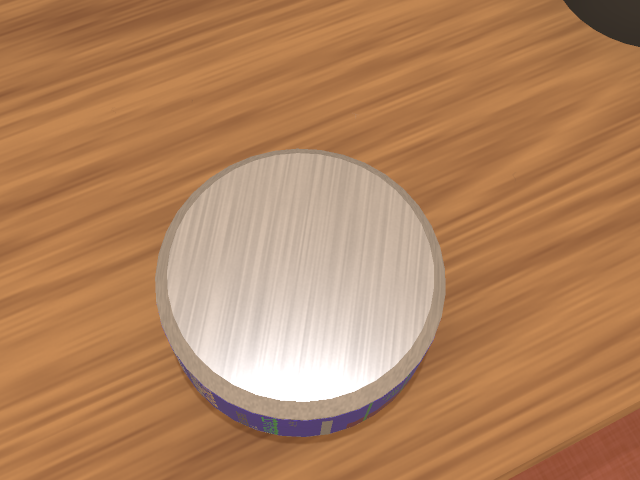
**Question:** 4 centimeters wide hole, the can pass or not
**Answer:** no

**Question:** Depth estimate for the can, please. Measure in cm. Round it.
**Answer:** 21 centimeters, roughly.

